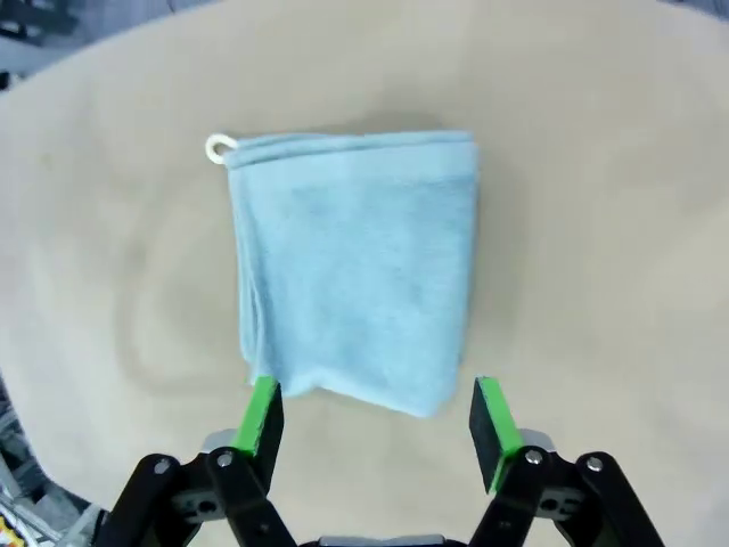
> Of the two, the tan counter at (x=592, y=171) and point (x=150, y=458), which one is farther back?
The tan counter at (x=592, y=171).
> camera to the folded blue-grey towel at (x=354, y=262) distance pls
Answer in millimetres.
279 mm.
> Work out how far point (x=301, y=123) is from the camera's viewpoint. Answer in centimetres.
26.5 cm.
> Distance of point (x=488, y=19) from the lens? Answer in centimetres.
22.2 cm.
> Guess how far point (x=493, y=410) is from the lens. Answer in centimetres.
11.4 cm.
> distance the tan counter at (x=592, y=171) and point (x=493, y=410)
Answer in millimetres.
200 mm.
